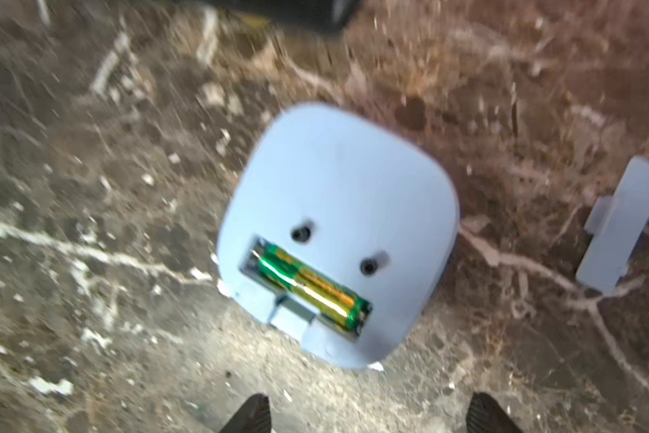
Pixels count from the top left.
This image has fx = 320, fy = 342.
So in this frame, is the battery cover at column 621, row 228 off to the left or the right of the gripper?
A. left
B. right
B.
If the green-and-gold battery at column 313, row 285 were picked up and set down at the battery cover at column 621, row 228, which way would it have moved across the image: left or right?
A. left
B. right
B.
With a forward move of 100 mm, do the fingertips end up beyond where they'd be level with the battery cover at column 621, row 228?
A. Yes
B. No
A.
